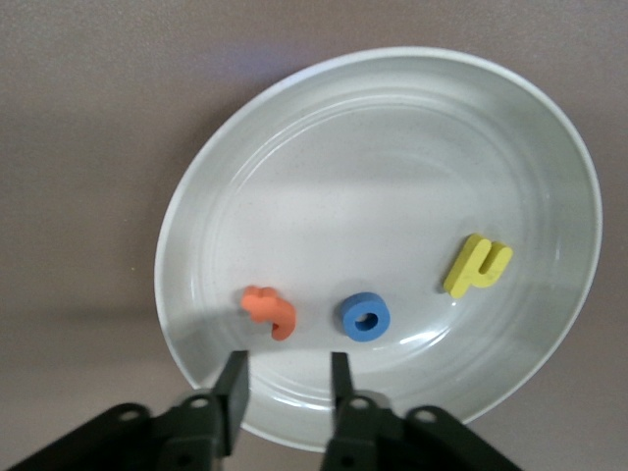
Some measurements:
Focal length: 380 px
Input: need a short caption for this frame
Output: Three small colorful pieces on a white plate, with a black gripper in front.
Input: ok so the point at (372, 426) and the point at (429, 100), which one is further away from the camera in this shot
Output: The point at (429, 100)
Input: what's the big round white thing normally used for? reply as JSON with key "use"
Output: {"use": "serving or holding food"}
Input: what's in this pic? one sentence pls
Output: A pale round dish on a brownish surface holds an orange, a blue and a yellow piece, with two black gripper fingers at the bottom edge.
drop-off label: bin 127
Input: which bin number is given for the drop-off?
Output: The drop-off is bin 127.
